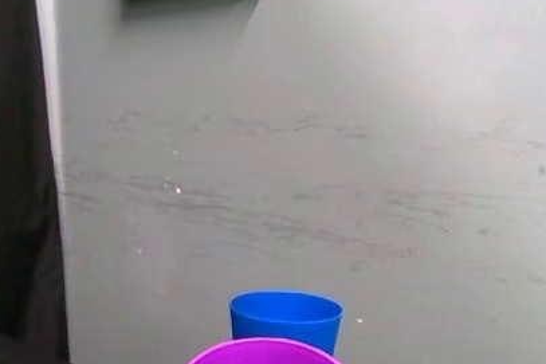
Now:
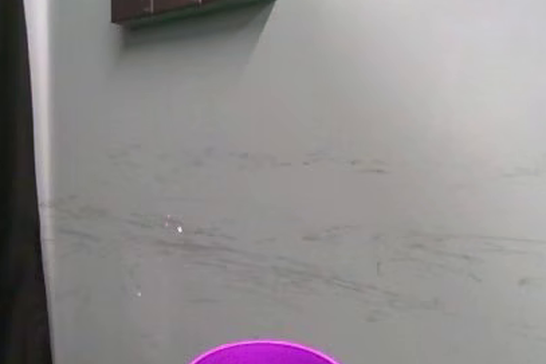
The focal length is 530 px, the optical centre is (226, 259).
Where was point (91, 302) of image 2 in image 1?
[94, 261]
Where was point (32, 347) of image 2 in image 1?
[39, 303]
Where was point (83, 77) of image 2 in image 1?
[84, 46]
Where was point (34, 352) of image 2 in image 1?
[40, 308]
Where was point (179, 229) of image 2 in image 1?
[177, 190]
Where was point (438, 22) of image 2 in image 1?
[414, 2]
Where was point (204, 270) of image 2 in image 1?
[202, 228]
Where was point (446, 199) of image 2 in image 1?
[418, 160]
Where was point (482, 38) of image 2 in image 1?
[452, 17]
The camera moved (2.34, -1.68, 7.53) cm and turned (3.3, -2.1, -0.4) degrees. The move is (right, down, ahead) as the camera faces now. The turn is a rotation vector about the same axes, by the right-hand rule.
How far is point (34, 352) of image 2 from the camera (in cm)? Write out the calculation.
Match in image 1: (40, 308)
Lens distortion: small
Without the rotation = (40, 308) rotated by (-3.3, 2.1, 0.4) degrees = (60, 337)
Disparity in x = 60 - 34 = 26 px
Pixels from centre = 60 - 226 = -166 px
Depth = (focal length × move right - pixels from centre × move ahead) / disparity = (530 × 2.34 - (-166) × 7.53) / 26 = (1240.2 - (-1249.98)) / 26 = 2490.18 / 26 = 95.8 cm
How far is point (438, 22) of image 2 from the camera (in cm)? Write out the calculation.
Match in image 1: (414, 2)
Lens distortion: small
Without the rotation = (414, 2) rotated by (-3.3, 2.1, 0.4) degrees = (433, 37)
Disparity in y = 37 - 22 = 15 px
Pixels from centre = 37 - 259 = -222 px
Depth = (focal length × move down - pixels from centre × move ahead) / disparity = (530 × (-1.68) - (-222) × 7.53) / 15 = (-890.4 - (-1671.66)) / 15 = 781.26 / 15 = 52.1 cm
